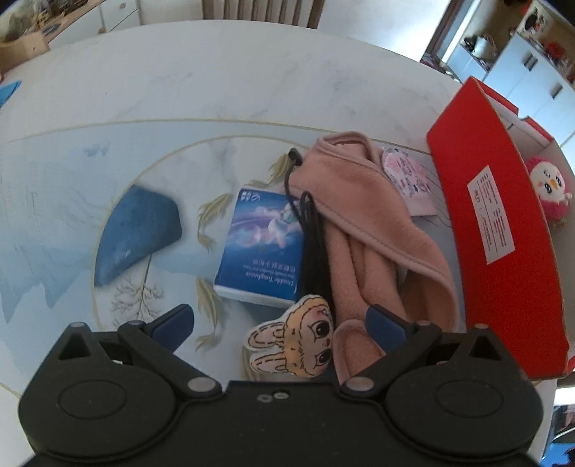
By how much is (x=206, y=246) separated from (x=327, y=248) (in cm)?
8.7

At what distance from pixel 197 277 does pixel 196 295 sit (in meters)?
0.013

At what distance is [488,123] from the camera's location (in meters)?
0.168

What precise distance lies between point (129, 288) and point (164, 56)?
0.327m

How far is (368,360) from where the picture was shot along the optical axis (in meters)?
0.147

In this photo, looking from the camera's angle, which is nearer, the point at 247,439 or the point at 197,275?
the point at 247,439

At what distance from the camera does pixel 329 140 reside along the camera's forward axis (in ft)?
0.718

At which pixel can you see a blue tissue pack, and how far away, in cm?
[262,244], 16.9 cm

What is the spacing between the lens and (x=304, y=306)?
153 mm

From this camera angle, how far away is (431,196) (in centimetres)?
23.7

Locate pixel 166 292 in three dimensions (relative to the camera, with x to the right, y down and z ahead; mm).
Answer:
(-82, 34, 174)

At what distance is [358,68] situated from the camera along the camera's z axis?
325mm

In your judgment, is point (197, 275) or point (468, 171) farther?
point (468, 171)

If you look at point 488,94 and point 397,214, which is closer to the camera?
point 397,214

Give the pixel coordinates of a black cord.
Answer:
[310,230]

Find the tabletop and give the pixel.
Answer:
[215, 93]

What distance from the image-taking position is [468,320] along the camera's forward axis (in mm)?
193

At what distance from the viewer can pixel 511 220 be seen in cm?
14.8

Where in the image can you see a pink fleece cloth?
(363,230)

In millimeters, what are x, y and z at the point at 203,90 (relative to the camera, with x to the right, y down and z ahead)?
(-90, -175, 260)

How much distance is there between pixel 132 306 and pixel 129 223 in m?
0.067
